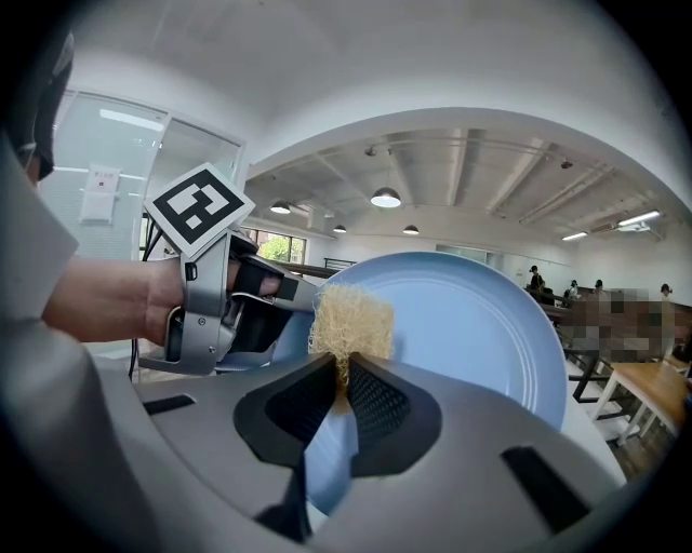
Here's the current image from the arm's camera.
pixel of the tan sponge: (x=351, y=319)
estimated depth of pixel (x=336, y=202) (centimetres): 597
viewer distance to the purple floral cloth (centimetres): Not found.
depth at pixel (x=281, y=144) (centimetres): 138
